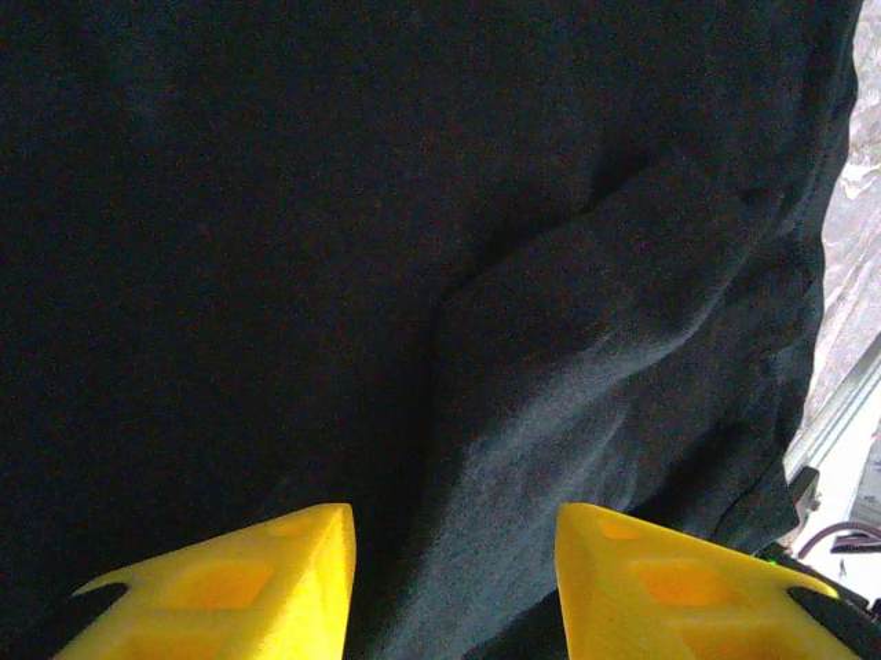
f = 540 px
- the black cloth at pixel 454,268 along-axis offset from the gripper tips: 3.5 centimetres.
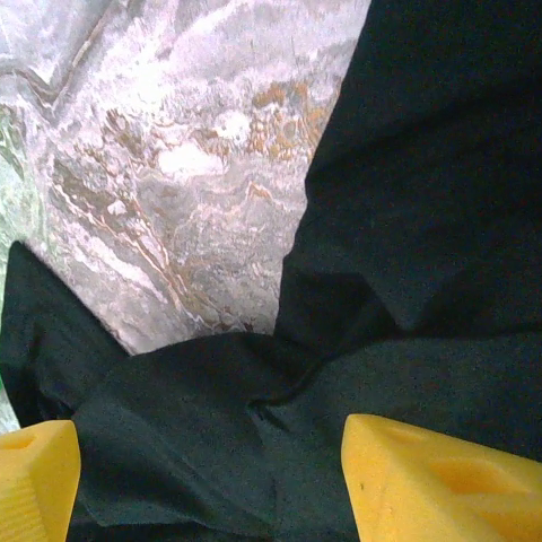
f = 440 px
- the black cloth at pixel 421,316 along-axis offset from the gripper tips: 3.5 centimetres.
